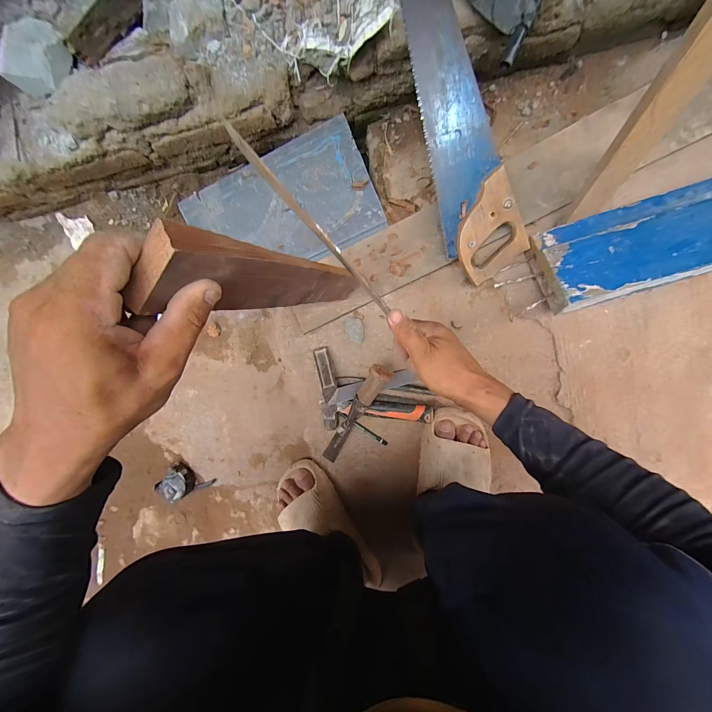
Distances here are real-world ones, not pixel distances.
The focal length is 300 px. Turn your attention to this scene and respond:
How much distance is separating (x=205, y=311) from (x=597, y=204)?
0.574m

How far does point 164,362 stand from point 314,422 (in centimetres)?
45.0

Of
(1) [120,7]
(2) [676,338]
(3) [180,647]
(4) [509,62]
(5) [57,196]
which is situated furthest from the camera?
(5) [57,196]

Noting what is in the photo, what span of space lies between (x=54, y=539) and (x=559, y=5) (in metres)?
0.786

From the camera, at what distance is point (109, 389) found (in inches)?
6.45

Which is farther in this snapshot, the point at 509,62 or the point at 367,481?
the point at 367,481

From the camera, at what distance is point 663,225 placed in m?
0.456

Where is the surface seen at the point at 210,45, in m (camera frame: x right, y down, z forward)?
(-0.214, -0.457, 0.440)

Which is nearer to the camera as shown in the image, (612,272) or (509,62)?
(509,62)

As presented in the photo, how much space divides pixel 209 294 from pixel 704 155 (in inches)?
31.89

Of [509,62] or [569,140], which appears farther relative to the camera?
[569,140]

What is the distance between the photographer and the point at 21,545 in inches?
6.85

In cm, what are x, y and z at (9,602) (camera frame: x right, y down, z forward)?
(-21.2, 15.2, 18.3)

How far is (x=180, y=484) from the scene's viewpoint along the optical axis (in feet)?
2.033

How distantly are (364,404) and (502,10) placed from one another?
57.2 cm

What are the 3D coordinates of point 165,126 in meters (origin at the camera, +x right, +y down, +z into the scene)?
(-0.303, -0.364, 0.474)

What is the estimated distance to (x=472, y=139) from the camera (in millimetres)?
450

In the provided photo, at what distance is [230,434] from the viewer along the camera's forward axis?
0.640 m

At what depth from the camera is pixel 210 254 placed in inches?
7.31

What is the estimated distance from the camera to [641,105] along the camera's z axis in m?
0.323

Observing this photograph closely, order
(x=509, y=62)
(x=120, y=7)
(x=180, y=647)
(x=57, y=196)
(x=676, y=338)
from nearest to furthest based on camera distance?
1. (x=180, y=647)
2. (x=509, y=62)
3. (x=120, y=7)
4. (x=676, y=338)
5. (x=57, y=196)

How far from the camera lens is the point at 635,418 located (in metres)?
0.550

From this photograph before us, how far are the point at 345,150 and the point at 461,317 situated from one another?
0.365 m
